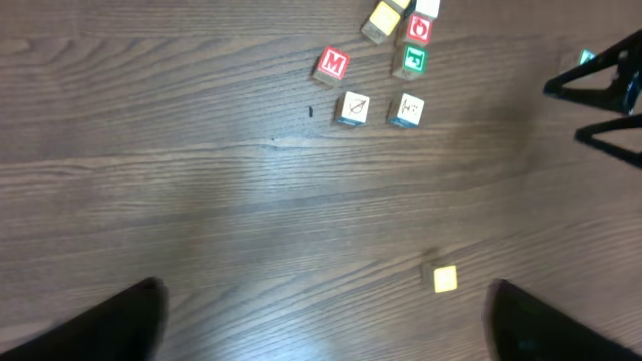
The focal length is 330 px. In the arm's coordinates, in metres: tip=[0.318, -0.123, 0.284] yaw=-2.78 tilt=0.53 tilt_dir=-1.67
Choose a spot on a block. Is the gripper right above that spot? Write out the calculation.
Block: at (355, 101)
Where the gripper would land: (257, 212)
Offset right in the image ~ 0.106 m
Offset up in the image ~ 0.129 m
Image right, in the arm's axes = (cos(yaw), sin(yaw)) = (cos(-2.78), sin(-2.78)) = (-0.935, -0.354)
Image up, in the arm's axes = (-sin(yaw), cos(yaw)) = (0.354, -0.935)
Move = offset right * image right + offset up * image up = 0.106 * (-0.935, -0.354) + 0.129 * (0.354, -0.935) = (-0.053, -0.158) m
Goal = tip + move = (0.318, -0.123) + (-0.053, -0.158) = (0.265, -0.281) m
Length of the move = sqrt((-0.053)**2 + (-0.158)**2) = 0.167 m
Lined up (within 0.02 m)? 0.167 >= 0.02, so no
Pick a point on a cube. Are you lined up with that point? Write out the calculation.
Cube: at (406, 108)
Where the gripper would land: (257, 212)
Offset right in the image ~ 0.171 m
Offset up in the image ~ 0.125 m
Image right, in the arm's axes = (cos(yaw), sin(yaw)) = (cos(-2.78), sin(-2.78)) = (-0.935, -0.354)
Image up, in the arm's axes = (-sin(yaw), cos(yaw)) = (0.354, -0.935)
Move = offset right * image right + offset up * image up = 0.171 * (-0.935, -0.354) + 0.125 * (0.354, -0.935) = (-0.116, -0.177) m
Goal = tip + move = (0.318, -0.123) + (-0.116, -0.177) = (0.202, -0.300) m
Length of the move = sqrt((-0.116)**2 + (-0.177)**2) = 0.212 m
Lined up (within 0.02 m)? 0.212 >= 0.02, so no
